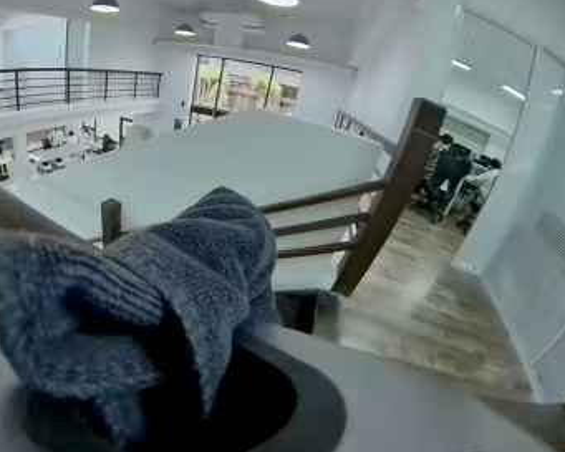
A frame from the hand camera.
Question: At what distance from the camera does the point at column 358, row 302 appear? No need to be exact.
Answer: 6 ft.

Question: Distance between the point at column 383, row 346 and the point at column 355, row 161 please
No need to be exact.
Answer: 4 ft.

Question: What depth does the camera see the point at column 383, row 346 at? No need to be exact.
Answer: 5 ft.

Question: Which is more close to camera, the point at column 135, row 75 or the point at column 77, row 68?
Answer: The point at column 77, row 68.

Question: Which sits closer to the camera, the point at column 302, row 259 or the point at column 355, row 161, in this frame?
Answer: The point at column 355, row 161.

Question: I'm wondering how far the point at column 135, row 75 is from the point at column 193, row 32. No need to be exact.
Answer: 8 ft.

